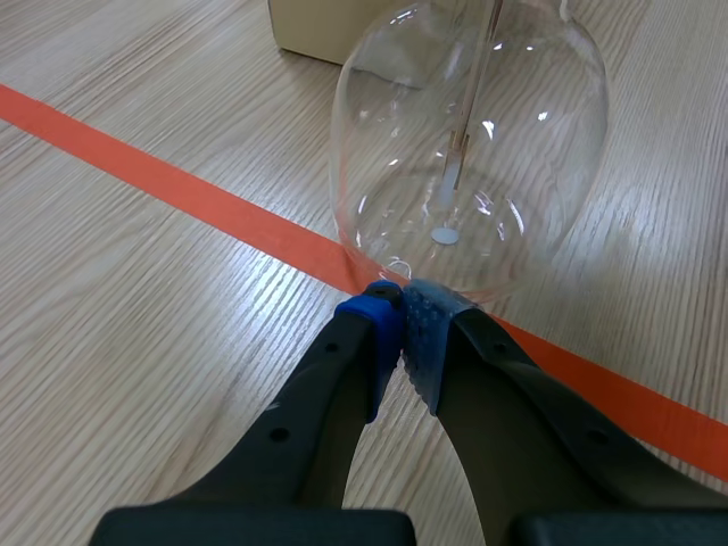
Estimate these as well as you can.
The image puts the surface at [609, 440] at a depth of 77 millimeters.
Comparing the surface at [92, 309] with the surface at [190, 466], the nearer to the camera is the surface at [190, 466].
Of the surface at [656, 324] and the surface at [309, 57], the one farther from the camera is the surface at [309, 57].
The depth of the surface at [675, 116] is 237 millimeters.
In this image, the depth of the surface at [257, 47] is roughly 271 millimeters.
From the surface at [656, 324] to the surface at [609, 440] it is 123 millimeters.
